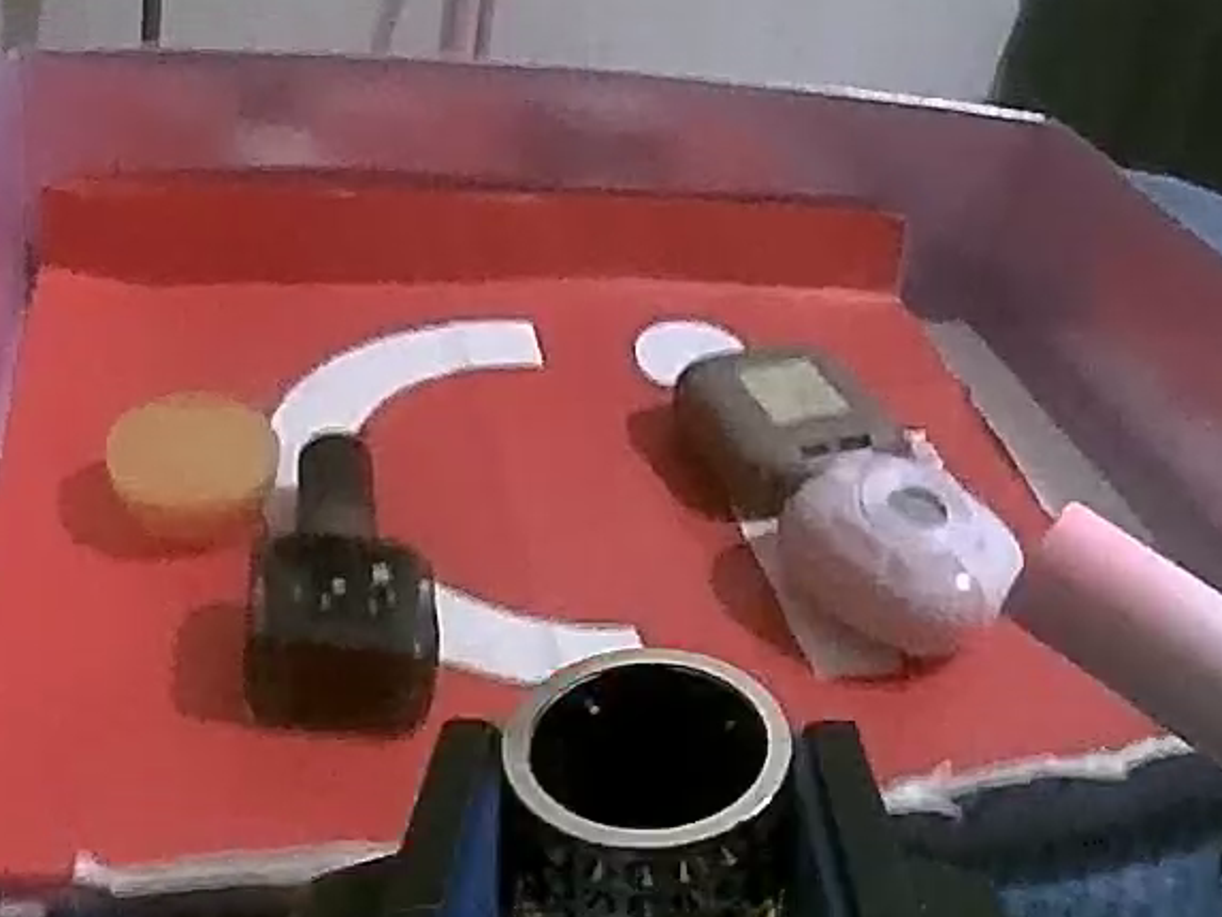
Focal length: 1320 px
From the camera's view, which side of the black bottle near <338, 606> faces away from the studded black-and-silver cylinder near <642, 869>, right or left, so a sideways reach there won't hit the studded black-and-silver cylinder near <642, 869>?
Left.

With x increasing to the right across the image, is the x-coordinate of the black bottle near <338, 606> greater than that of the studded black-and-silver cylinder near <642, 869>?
No.

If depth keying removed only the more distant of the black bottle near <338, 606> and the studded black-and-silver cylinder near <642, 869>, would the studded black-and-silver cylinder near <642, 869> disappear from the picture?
No.

